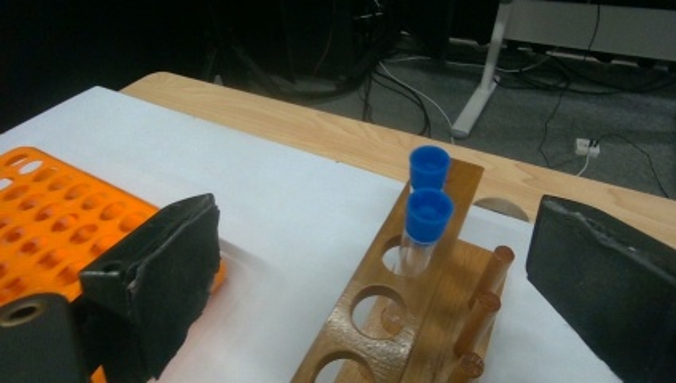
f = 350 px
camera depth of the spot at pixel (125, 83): 122 centimeters.
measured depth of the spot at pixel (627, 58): 160 centimeters.
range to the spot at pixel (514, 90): 157 centimeters.
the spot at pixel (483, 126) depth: 140 centimeters.
